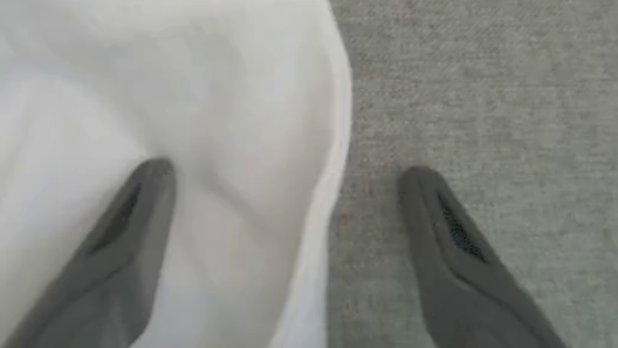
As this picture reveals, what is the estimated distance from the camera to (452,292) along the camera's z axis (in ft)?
0.273

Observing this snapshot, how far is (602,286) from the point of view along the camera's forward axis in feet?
0.374

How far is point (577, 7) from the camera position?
0.405ft

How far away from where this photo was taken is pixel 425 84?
0.380ft

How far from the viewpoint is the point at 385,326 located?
0.107 m

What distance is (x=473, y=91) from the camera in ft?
0.384

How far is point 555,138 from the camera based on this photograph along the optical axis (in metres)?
0.118

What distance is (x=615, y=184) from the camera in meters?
0.118

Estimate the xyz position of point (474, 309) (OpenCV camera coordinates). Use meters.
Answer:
(0.022, 0.018, 0.080)

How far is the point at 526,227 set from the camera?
0.114 meters
